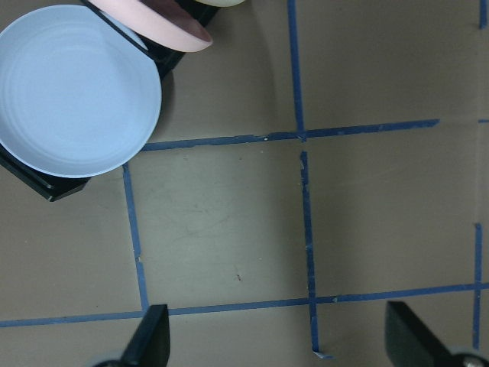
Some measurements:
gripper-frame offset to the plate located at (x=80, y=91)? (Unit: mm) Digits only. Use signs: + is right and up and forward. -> -224, 142, 302
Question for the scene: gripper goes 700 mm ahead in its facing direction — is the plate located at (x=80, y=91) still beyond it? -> No
